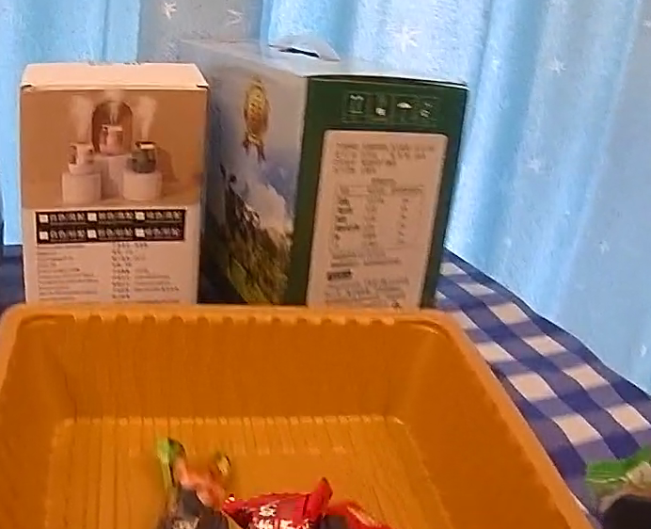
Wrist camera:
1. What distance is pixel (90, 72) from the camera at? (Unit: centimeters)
48.5 cm.
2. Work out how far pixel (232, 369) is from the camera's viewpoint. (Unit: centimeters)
40.4 cm.
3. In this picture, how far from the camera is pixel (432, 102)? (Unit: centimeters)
46.0 cm.
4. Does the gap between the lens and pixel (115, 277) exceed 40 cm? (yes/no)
Yes.
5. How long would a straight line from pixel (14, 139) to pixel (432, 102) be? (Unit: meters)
0.487 m.
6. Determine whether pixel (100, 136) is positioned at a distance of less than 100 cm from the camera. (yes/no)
Yes.
